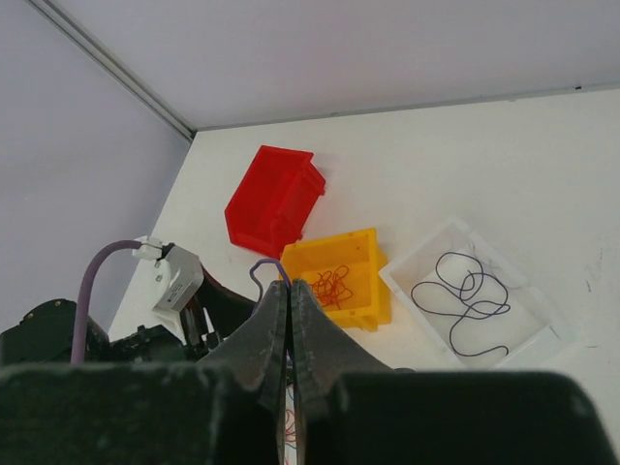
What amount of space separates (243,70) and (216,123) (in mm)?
225

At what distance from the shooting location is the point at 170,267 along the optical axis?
33.5 cm

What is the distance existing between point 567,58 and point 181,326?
23.66 inches

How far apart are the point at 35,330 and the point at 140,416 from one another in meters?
0.361

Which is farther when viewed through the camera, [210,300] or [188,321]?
[210,300]

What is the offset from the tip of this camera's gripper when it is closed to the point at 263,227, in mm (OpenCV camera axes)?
(-80, -29, 620)

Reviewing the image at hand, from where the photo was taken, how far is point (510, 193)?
585 millimetres

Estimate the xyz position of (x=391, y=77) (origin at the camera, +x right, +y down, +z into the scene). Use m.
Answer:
(0.135, -0.257, 0.701)

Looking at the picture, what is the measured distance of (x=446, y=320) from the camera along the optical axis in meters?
0.548

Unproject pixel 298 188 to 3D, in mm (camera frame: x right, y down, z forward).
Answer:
(-19, -71, 681)

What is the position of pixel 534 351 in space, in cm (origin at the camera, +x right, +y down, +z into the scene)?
(24.3, 12.9, 46.0)

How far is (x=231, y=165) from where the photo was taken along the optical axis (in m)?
0.904

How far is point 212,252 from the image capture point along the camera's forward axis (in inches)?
31.85

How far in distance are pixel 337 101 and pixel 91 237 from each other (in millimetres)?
580

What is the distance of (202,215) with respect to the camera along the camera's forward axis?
2.861 ft

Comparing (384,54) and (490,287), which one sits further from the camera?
(384,54)

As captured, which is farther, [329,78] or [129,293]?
[129,293]

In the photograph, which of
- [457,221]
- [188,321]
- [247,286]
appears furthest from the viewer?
[247,286]

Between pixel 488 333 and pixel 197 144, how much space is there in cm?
76.9

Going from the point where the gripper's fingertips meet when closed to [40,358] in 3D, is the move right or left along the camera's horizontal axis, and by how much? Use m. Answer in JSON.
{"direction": "left", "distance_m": 0.197}

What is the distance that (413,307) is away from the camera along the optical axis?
19.70 inches

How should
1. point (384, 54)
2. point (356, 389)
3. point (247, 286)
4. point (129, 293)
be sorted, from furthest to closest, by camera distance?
point (129, 293) → point (247, 286) → point (384, 54) → point (356, 389)

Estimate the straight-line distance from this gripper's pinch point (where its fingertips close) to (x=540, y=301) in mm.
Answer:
390

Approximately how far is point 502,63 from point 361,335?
1.452 feet

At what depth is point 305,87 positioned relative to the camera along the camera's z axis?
0.784 m

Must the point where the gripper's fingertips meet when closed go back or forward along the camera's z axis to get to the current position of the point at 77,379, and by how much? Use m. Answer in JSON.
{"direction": "back", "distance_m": 0.117}

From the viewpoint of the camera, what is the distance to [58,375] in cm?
3.2
